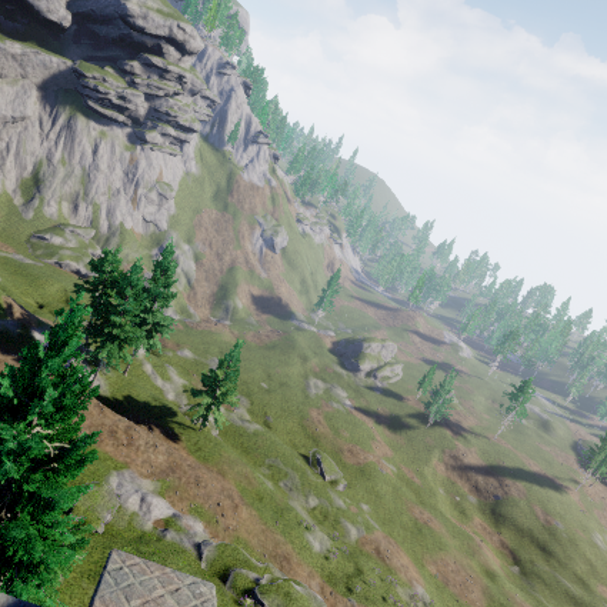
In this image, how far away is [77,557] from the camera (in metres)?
18.5

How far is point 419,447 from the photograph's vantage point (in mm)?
74691

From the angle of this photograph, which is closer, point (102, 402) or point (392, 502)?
point (102, 402)

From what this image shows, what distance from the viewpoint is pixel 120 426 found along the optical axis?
3762cm

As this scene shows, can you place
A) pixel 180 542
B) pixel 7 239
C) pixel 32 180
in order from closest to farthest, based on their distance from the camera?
pixel 180 542 < pixel 7 239 < pixel 32 180

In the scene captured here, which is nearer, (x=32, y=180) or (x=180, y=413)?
(x=180, y=413)

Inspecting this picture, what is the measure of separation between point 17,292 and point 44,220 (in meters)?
20.9

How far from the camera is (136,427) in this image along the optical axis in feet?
127

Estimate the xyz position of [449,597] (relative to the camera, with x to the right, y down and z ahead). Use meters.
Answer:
(12.82, 26.59, 48.30)

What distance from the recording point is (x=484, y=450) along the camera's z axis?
3174 inches

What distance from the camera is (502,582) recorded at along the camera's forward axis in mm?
55708

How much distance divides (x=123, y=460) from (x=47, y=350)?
25.9 m

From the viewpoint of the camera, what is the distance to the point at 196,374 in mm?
60998

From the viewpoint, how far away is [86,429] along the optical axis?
3532 centimetres

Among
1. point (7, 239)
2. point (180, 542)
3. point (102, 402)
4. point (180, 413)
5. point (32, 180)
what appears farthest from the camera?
point (32, 180)

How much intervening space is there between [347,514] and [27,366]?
140 ft

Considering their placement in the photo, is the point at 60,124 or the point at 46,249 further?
the point at 60,124

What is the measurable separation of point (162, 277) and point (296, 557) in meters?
25.8

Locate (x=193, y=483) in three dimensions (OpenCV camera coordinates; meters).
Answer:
(-9.01, 13.98, 37.44)

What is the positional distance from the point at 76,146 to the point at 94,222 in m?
13.4

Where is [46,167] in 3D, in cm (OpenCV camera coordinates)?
(-4238, -2236, 6803)

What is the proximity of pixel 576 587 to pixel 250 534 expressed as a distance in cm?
4517

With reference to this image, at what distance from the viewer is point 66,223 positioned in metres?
68.9
